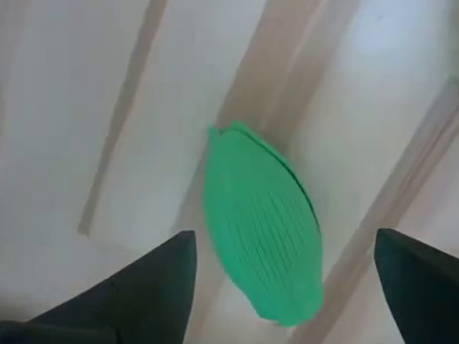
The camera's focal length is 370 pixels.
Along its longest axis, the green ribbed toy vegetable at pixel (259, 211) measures 9 centimeters.
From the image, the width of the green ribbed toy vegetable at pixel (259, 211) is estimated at 4 centimeters.
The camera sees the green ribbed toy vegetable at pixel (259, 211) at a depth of 15 centimeters.
